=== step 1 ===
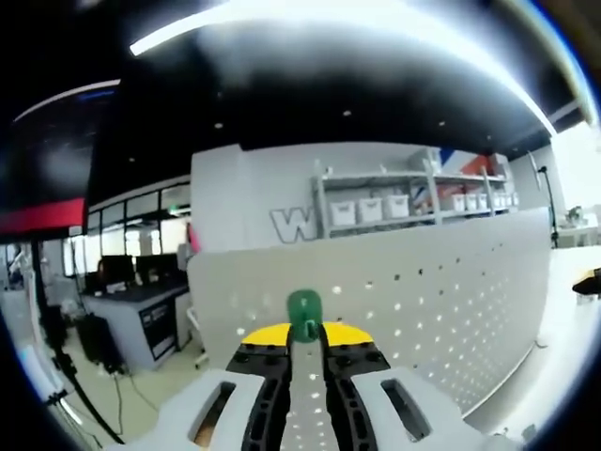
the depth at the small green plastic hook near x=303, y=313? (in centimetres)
13.6 cm
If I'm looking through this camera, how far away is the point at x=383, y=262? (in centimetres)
14.7 cm
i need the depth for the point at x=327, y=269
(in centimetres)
14.4 cm
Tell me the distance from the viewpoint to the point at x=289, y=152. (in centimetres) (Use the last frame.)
271.9 cm
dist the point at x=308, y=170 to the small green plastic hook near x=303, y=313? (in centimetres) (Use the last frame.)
273.0 cm
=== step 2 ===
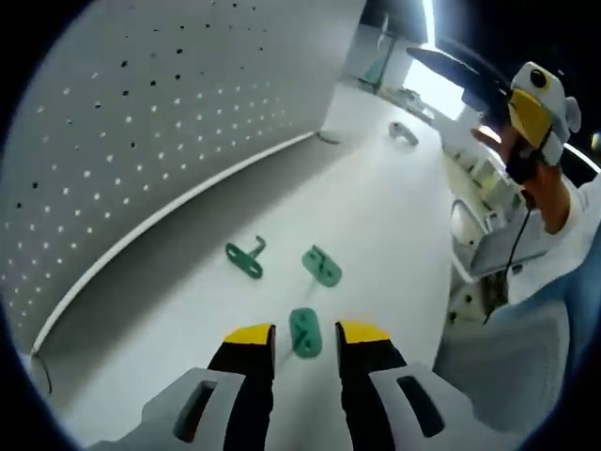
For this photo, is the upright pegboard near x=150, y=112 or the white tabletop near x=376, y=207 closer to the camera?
the upright pegboard
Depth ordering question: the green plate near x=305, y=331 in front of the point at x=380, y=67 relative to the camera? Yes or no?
yes
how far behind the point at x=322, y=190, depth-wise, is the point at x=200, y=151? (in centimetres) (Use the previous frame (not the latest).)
44.8 cm
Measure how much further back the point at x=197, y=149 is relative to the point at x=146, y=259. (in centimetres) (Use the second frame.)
3.1 cm
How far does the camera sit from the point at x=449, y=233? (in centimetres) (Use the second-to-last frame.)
15.4 cm
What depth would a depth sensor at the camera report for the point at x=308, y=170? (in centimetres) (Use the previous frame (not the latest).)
271.6 cm
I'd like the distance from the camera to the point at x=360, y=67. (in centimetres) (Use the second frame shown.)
321.5 cm
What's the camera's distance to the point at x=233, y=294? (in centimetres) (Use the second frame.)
16.8 cm
